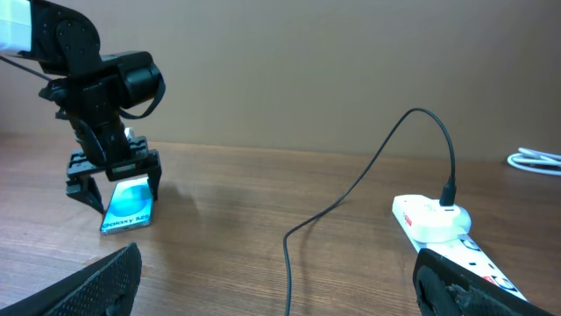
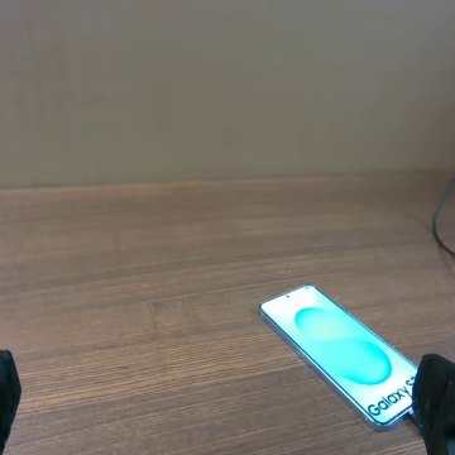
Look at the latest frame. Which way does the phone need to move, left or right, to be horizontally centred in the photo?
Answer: Left.
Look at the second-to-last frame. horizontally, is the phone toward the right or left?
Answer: Left.
